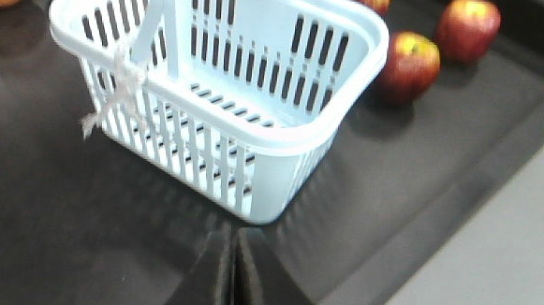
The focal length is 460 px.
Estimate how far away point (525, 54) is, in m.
0.65
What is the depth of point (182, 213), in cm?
44.9
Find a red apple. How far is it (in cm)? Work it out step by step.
Pixel: (411, 67)
Opposite edges: (397, 105), (421, 36)
Apparent size = √((421 - 397)² + (105 - 36)²) = 73 px
Actual size ≈ 8.1 cm
Depth = focal length · actual size / apparent size = 460 · 8.1 / 73 = 51.0 cm
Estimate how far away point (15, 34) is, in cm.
62.7
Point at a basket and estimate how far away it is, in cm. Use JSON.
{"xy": [227, 67], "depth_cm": 57.4}
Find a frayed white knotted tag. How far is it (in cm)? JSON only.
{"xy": [130, 77], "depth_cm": 34.3}
